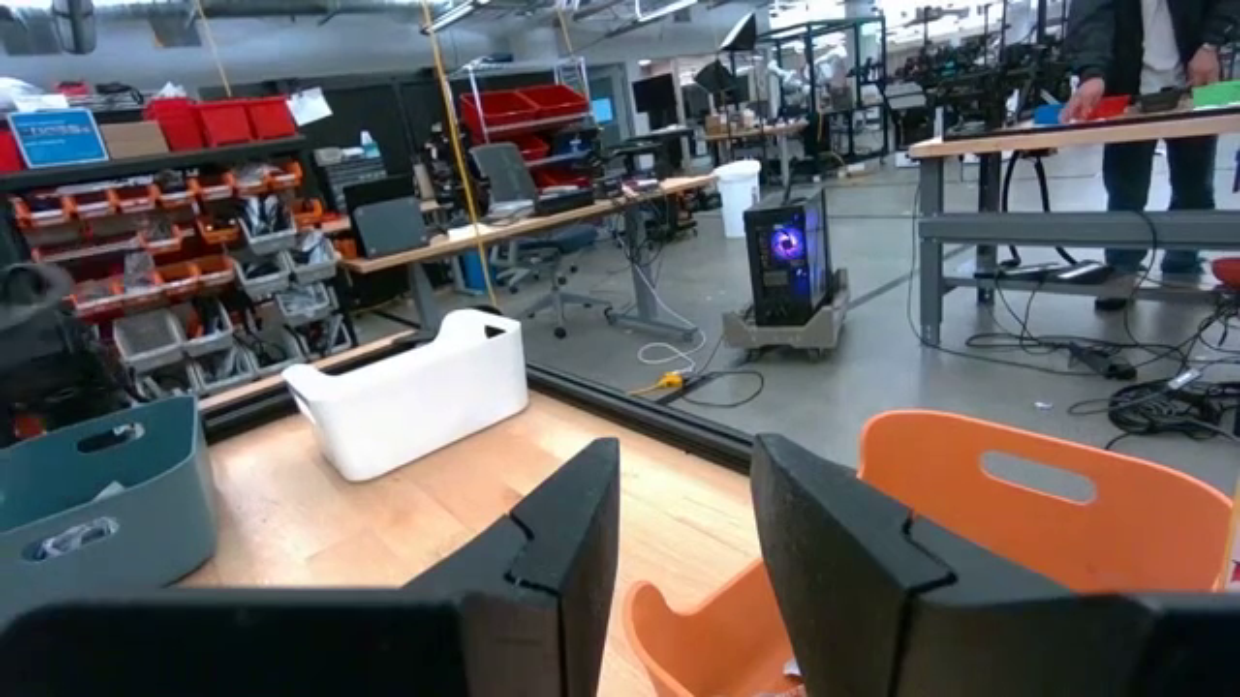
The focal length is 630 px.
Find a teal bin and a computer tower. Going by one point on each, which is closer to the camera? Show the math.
Teal bin: at (123, 541), depth ≈ 40.2 cm
Computer tower: at (785, 221), depth ≈ 257.5 cm
Compare the depths: 40.2 < 257.5
Closer: teal bin
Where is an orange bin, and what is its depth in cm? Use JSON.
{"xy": [1134, 541], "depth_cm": 25.2}
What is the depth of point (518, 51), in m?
5.080
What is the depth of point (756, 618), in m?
0.277
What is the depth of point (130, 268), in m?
2.304
